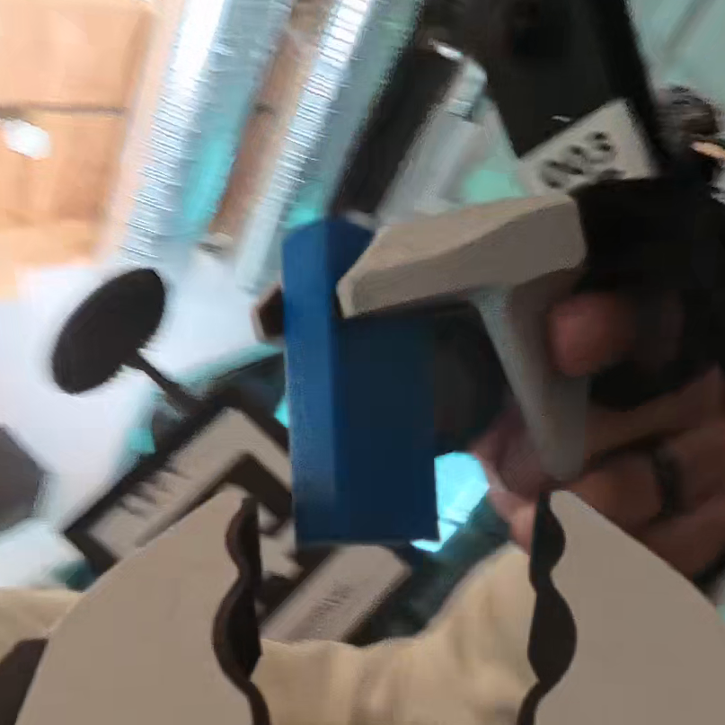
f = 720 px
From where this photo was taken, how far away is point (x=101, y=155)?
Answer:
The depth is 3928mm.
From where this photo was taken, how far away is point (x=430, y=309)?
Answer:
The depth is 148mm.
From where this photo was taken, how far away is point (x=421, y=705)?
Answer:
The depth is 373mm.
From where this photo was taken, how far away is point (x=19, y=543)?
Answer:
The depth is 3654mm.
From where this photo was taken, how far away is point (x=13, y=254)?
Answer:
The depth is 3627mm.
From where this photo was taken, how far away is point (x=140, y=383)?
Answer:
The depth is 3530mm.
